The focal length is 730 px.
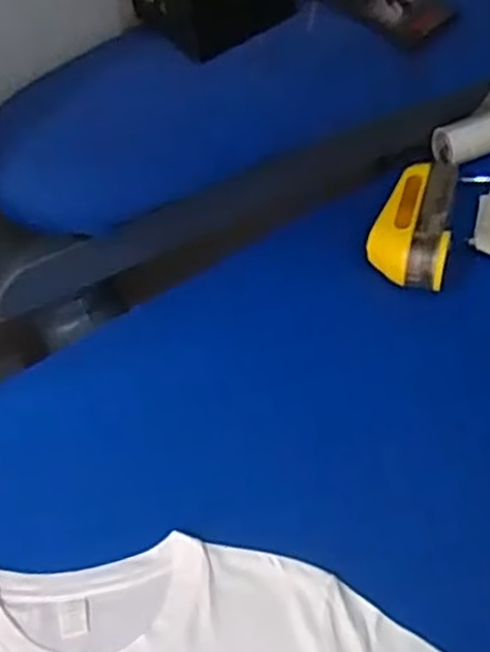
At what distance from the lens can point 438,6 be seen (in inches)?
31.42

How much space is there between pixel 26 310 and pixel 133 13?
324 mm

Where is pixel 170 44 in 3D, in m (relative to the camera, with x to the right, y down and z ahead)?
(-0.070, -0.261, 0.787)

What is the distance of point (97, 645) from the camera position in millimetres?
638

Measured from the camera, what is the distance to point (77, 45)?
0.83 metres

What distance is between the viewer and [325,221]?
2.842 feet

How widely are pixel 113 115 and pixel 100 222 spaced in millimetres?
101

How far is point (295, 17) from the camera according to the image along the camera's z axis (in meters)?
0.80

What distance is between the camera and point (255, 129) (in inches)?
32.24

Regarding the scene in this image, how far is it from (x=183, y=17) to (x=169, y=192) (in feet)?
0.52

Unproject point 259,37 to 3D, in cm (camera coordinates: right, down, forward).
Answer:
(1.7, -27.2, 79.6)

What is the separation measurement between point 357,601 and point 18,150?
21.10 inches

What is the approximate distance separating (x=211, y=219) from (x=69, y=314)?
195 mm

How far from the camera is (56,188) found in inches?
30.77

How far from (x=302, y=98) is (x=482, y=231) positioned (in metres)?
0.26

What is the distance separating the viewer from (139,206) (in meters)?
0.81

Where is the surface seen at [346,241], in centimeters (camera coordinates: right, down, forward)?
(11.7, -9.0, 86.7)

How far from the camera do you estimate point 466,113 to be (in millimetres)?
994
